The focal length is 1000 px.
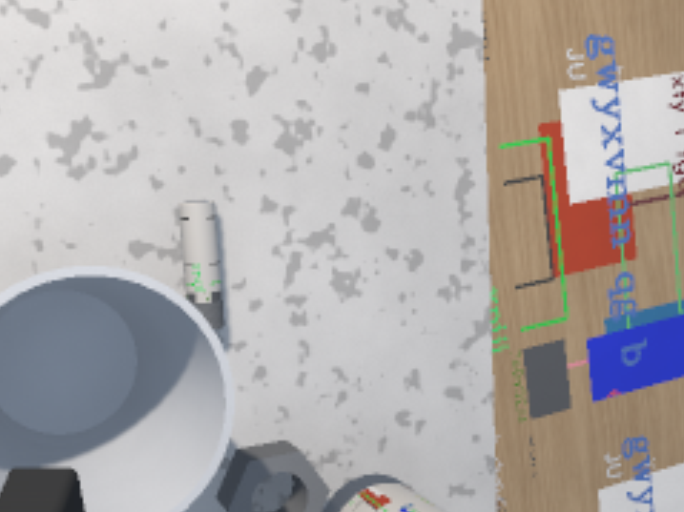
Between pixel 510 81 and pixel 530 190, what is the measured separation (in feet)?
0.16

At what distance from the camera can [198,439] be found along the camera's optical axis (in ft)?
1.10

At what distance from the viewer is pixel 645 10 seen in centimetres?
47.6

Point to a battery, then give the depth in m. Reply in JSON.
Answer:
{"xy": [201, 258], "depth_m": 0.394}

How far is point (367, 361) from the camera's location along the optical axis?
17.25 inches

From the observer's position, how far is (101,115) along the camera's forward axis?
392 mm

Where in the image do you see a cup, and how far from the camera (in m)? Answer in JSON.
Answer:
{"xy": [87, 399], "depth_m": 0.392}

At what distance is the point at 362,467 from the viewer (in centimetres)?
44.1

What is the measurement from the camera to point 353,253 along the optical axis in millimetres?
432

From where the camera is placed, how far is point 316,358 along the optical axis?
1.409 feet

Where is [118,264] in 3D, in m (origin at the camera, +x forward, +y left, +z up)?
(0.397, 0.087, -0.004)

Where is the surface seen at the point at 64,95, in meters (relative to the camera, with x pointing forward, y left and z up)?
(0.386, 0.103, 0.059)

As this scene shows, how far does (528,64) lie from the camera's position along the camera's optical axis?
456 mm
